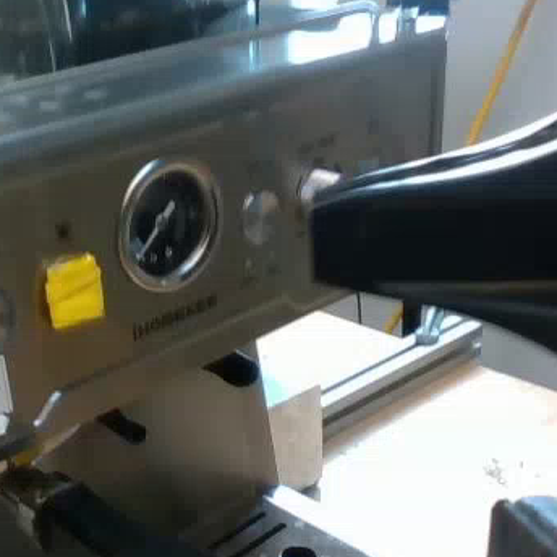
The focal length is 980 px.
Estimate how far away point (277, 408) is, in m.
0.628
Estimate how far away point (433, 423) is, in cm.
74.1
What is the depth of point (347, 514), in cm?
64.6
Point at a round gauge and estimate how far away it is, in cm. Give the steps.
Position in the image: (172, 216)
Edges: (163, 291), (174, 162)
Apparent size = sqrt((174 - 163)**2 + (291 - 162)**2) = 129 px
True size ~ 4.3 cm
Depth = focal length * true size / apparent size = 980 * 4.3 / 129 = 32.7 cm
